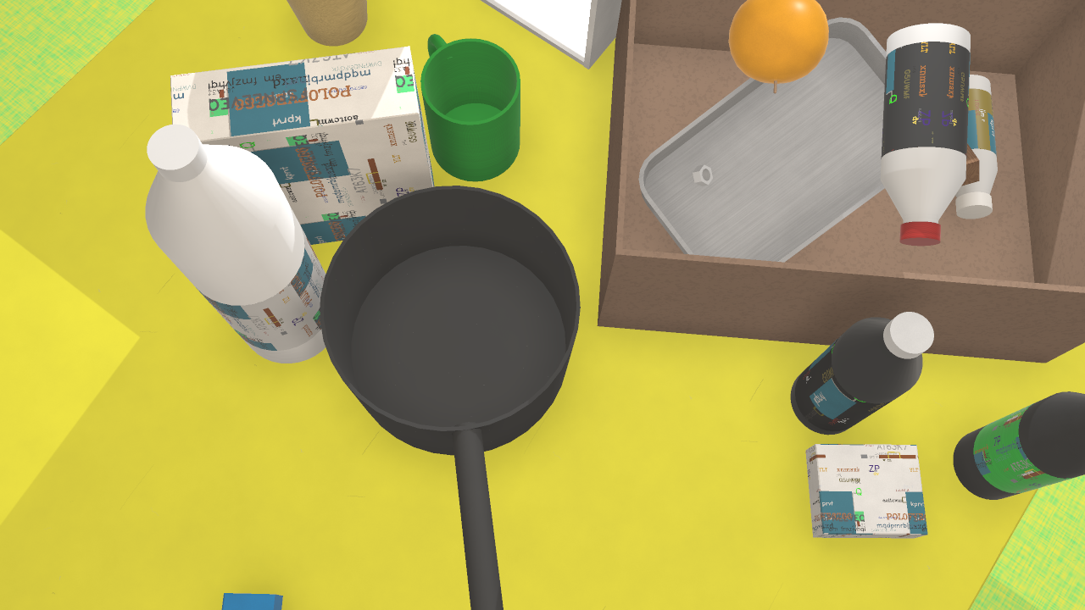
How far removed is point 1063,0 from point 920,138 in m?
0.24

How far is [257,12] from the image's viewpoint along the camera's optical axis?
96.1cm

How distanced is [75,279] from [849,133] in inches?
27.61

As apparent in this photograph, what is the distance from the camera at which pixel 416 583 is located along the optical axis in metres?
0.79

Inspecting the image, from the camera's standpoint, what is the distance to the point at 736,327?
83.5 cm

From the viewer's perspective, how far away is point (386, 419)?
732 mm

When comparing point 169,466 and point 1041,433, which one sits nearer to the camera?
point 1041,433

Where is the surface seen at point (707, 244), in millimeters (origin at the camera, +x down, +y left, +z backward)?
(-55, -149, -872)

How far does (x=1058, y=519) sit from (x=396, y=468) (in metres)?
1.18

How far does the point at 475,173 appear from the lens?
89.0cm

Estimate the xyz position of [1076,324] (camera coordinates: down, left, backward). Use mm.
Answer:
(16, -421, -764)

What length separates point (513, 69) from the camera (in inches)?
32.75

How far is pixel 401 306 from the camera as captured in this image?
85.9 cm

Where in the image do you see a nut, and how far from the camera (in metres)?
(705,174), 0.870 metres

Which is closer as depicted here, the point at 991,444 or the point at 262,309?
the point at 262,309

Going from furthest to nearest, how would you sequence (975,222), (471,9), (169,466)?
(471,9)
(975,222)
(169,466)

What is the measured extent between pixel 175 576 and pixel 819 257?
619 mm

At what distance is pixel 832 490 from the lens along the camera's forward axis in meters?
0.79

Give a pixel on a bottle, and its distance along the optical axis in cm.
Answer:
(925, 124), 74.3 cm
